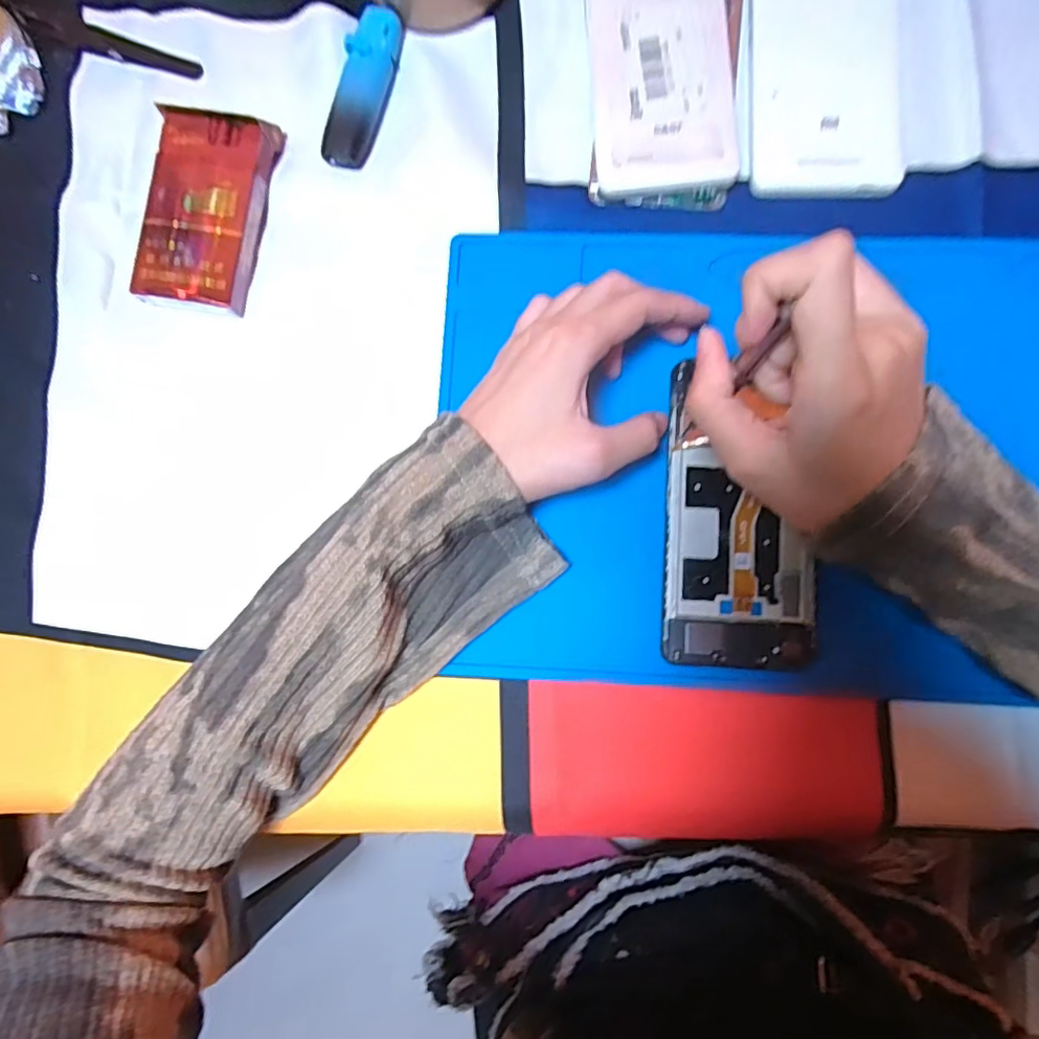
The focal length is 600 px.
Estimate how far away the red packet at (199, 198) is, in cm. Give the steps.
Endpoints: (225, 113), (188, 303)
True span ≈ 10.1 cm
Span in the image = √((225 - 188)² + (303 - 113)²) = 194 px
Distance = focal length × true span / span in the image = 600 × 10.1 / 194 = 31.2 cm
